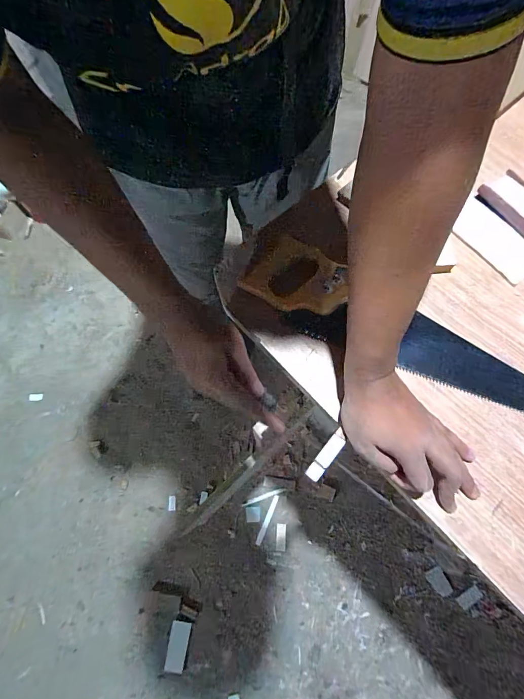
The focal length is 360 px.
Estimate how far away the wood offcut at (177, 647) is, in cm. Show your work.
Opposite edges: (182, 620), (172, 674)
True size ≈ 14.5 cm
Size in pixels = √((182 − 172)² + (674 − 620)²) = 55 px
Depth = focal length × true size ÷ size in pixels = 360 × 14.5 ÷ 55 = 94.9 cm
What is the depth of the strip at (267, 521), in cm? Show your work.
Opposite edges: (277, 494), (257, 546)
True size ≈ 16.2 cm
Size in pixels = √((277 − 257)² + (546 − 494)²) = 56 px
Depth = focal length × true size ÷ size in pixels = 360 × 16.2 ÷ 56 = 104.1 cm
